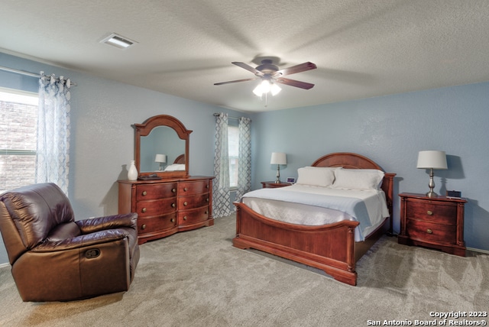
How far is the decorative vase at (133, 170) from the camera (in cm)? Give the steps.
Opposite edges: (132, 160), (132, 180)
Real size ≈ 31.8 cm
Size in the image = 180 − 160 = 20 px
Focal length ≈ 240 px
Depth = focal length × real size ÷ size in the image = 240 × 31.8 ÷ 20 = 381.6 cm
